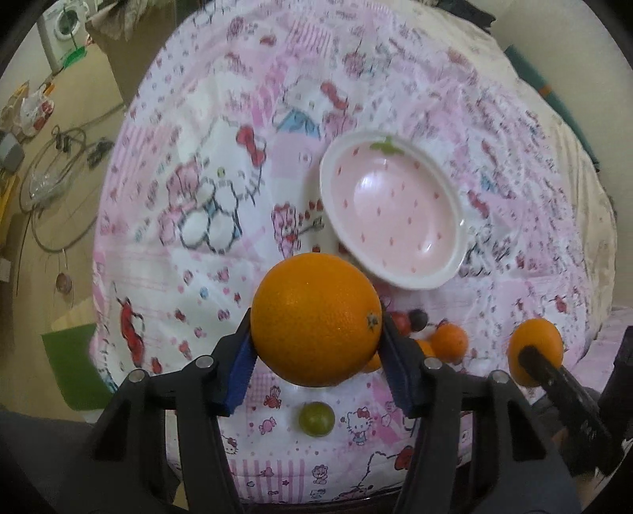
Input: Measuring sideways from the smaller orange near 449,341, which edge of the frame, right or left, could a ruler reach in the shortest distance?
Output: right
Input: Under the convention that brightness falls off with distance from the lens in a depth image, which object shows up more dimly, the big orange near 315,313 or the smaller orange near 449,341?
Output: the smaller orange
